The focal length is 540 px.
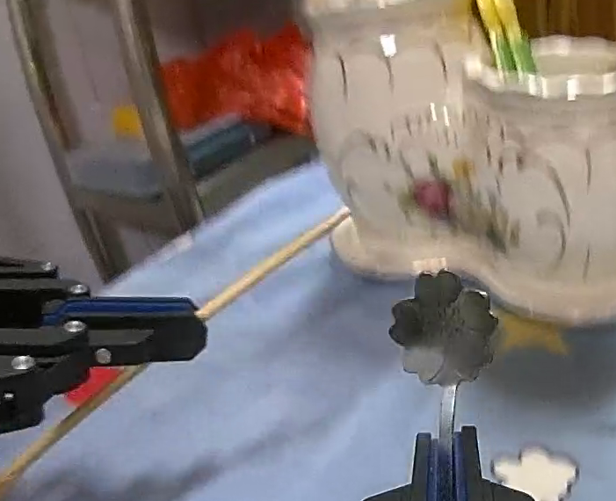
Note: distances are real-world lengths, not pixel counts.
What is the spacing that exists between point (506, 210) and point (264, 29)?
0.835 metres

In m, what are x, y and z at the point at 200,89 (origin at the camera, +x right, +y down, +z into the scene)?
(-0.157, -0.222, 0.724)

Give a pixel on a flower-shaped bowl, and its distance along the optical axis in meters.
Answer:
(445, 328), 0.129 meters

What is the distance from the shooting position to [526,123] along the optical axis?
0.182 m

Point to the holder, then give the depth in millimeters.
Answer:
[492, 177], 201 millimeters

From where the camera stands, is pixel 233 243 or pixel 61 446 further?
pixel 233 243

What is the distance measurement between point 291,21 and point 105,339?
0.902m

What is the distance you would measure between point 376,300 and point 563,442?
0.125m

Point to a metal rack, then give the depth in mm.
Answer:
[114, 1], 505 mm

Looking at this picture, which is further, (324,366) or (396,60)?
(324,366)

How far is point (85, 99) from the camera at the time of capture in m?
0.843

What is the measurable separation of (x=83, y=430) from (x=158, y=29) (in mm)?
840

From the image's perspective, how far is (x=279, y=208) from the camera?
0.382 m

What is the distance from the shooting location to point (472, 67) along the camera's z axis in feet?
0.681

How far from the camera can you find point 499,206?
0.203 metres

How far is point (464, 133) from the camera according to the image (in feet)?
0.694

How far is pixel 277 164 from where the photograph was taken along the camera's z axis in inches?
27.98

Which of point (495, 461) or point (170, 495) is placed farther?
point (170, 495)

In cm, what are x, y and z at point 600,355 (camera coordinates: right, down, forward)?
(12.5, 4.4, 20.5)

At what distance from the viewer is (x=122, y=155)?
680 millimetres
